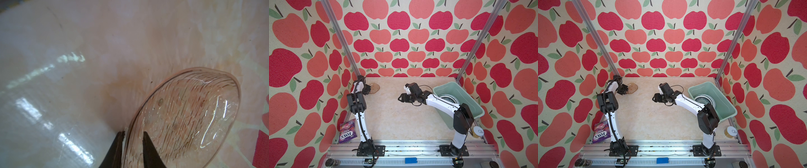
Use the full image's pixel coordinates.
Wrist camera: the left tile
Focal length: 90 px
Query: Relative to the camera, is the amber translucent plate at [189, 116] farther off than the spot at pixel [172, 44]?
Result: yes
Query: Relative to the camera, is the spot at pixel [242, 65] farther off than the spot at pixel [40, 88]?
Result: yes
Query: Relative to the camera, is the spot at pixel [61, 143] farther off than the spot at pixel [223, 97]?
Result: no
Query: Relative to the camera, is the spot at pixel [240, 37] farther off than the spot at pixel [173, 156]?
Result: no
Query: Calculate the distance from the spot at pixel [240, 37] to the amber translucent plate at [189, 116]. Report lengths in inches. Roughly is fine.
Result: 4 in
